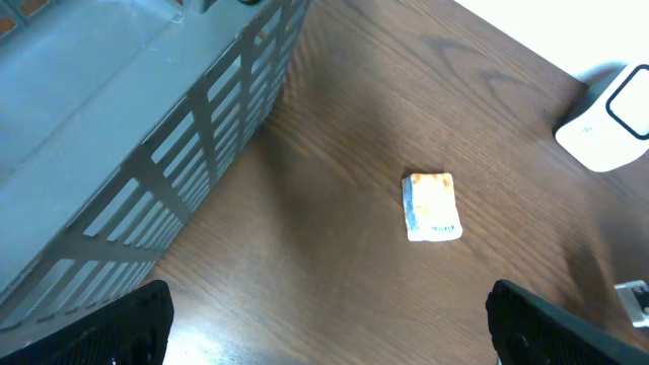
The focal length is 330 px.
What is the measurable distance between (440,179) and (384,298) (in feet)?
0.479

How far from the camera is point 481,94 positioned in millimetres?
462

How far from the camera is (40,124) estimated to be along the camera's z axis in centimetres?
30.9

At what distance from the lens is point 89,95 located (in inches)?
12.87

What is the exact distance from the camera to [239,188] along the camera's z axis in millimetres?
351

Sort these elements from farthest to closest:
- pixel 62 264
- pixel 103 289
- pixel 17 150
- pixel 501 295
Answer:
pixel 17 150 → pixel 103 289 → pixel 62 264 → pixel 501 295

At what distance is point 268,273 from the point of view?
335 mm

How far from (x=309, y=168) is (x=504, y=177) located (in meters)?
0.260

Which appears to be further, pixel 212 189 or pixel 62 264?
pixel 212 189

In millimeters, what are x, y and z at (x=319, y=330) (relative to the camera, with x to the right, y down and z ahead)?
(-7, 148, 331)

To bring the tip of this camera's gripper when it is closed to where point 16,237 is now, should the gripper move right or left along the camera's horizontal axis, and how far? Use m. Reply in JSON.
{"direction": "left", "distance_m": 0.096}

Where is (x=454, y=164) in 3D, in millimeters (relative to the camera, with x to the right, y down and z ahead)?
(163, -24, 420)

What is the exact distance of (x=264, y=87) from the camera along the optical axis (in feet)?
0.834

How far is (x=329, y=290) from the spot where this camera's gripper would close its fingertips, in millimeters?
260

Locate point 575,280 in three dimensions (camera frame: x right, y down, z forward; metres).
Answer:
(0.315, 0.123, 0.414)

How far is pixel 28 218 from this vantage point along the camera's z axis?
104 millimetres

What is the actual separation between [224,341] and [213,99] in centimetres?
24.5

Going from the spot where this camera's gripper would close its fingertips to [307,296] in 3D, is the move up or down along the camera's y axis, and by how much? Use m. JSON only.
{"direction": "down", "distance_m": 0.082}

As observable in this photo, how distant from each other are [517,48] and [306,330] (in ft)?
1.663

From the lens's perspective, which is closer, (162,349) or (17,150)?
(162,349)

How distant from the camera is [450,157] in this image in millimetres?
422

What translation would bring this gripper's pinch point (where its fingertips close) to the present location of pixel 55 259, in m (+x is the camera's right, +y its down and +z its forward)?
(-0.096, -0.007, 0.021)

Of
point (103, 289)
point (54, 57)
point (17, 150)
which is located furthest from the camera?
point (54, 57)

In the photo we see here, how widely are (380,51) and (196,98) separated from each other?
359mm

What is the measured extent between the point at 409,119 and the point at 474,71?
0.140 meters

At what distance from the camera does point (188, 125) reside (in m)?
0.162
